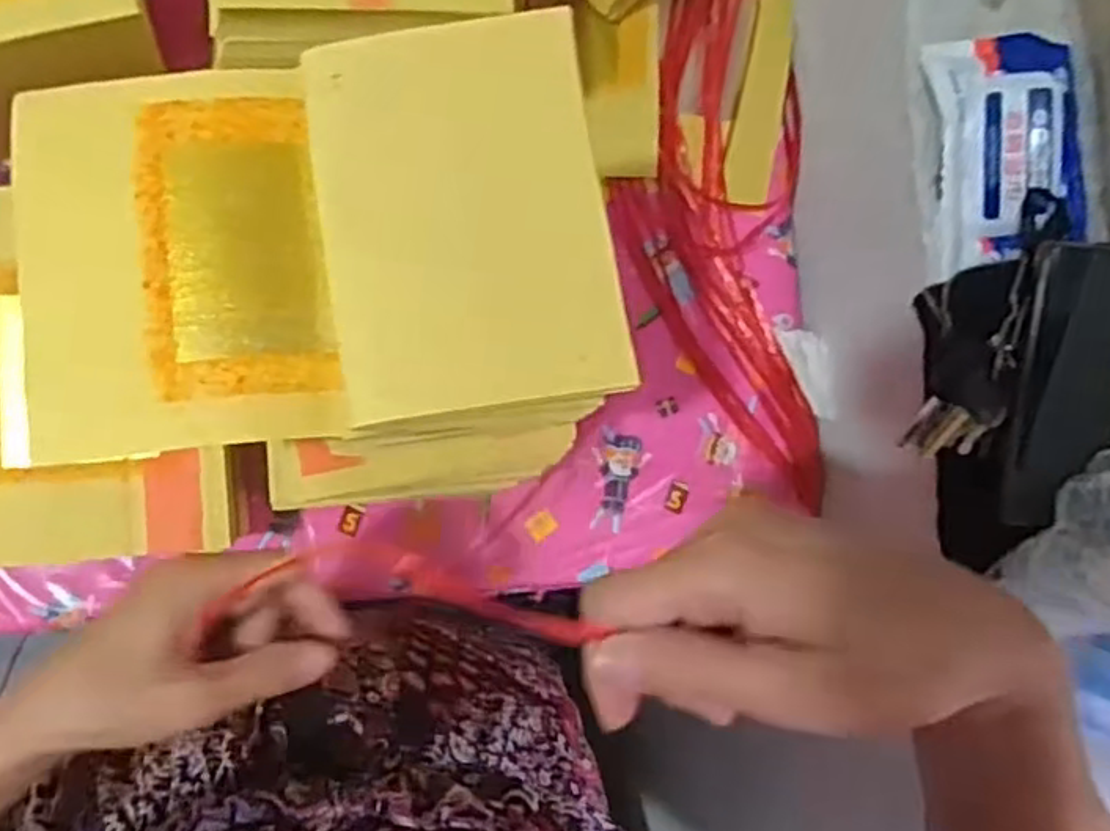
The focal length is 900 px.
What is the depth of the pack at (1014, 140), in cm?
57.0
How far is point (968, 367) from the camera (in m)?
0.540
